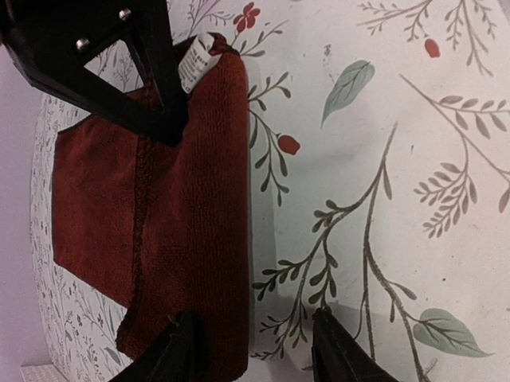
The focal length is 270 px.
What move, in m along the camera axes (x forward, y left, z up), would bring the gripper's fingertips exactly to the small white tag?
(0.015, 0.025, 0.106)
